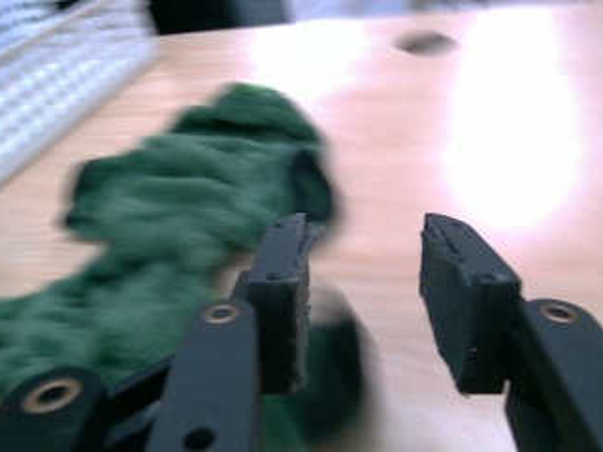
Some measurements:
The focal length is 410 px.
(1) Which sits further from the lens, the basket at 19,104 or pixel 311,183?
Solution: basket at 19,104
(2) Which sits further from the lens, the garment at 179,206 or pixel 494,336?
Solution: garment at 179,206
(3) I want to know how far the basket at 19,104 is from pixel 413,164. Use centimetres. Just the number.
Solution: 32.4
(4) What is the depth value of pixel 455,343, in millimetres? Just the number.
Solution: 75
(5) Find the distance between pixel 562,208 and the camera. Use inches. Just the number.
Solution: 8.3
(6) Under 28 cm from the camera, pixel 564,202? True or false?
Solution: True.
